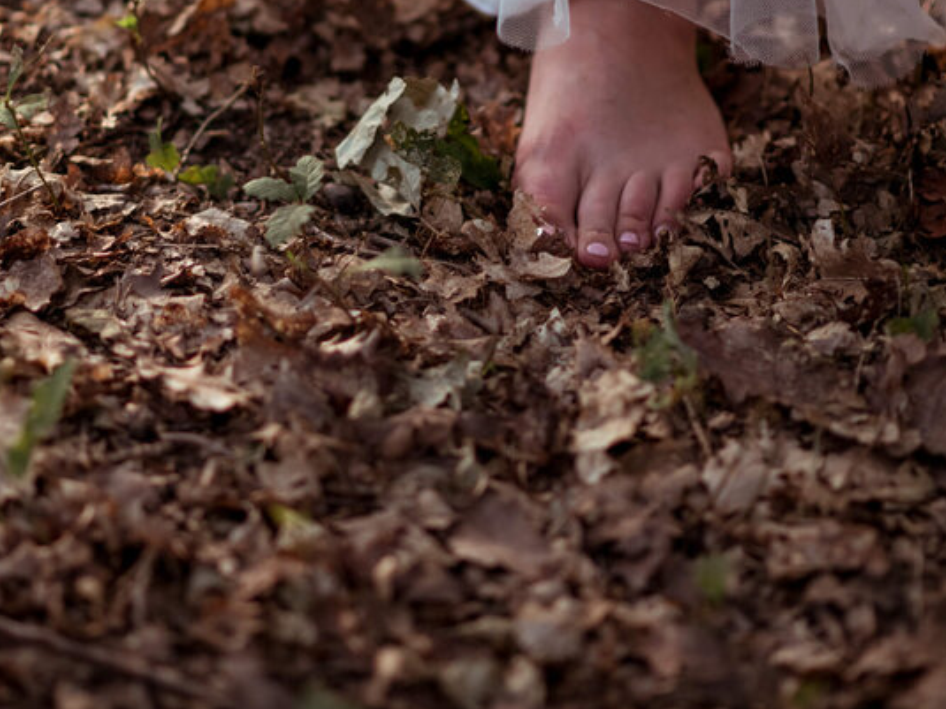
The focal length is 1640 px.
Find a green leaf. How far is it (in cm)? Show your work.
Position in the image: (41, 416)
Endpoints: (11, 472), (73, 358)
Size in the image = √((73 − 11)² + (472 − 358)²) = 130 px
Real size ≈ 5.4 cm
Depth = focal length × real size ÷ size in the image = 1640 × 5.4 ÷ 130 = 68.1 cm
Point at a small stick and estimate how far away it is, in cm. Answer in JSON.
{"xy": [18, 637], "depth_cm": 64.1}
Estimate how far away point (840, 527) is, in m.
0.692
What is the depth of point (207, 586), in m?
0.660
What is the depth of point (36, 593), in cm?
65.9
